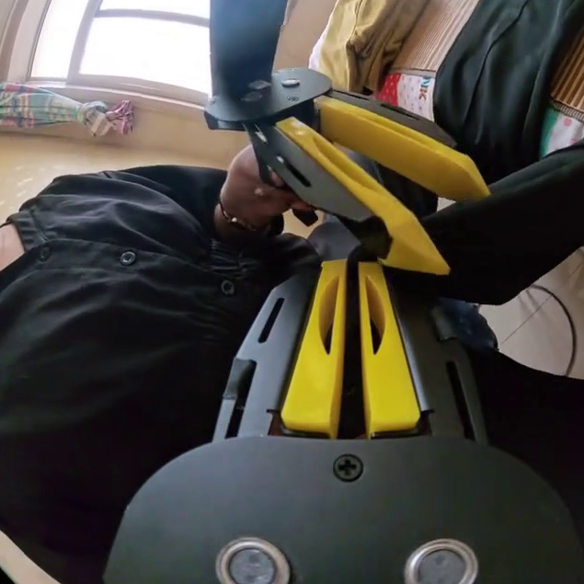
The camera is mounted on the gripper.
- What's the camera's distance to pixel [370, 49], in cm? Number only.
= 40.6
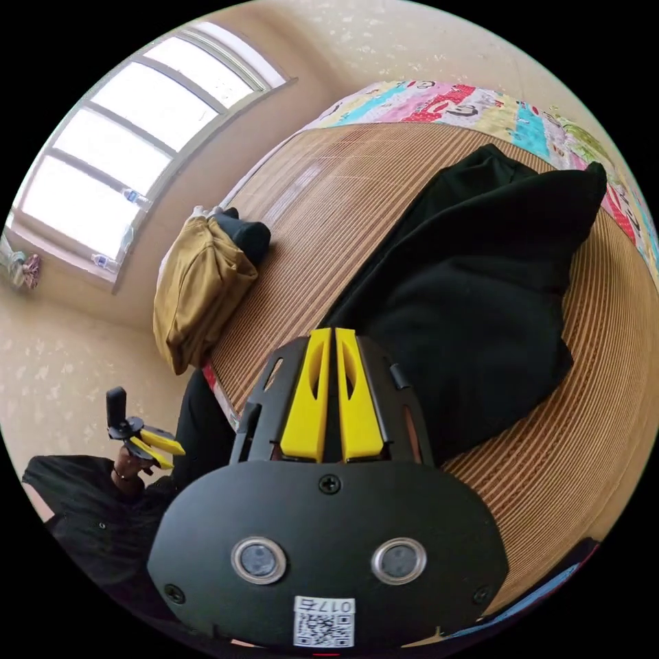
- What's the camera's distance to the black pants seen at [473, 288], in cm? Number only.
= 17.2
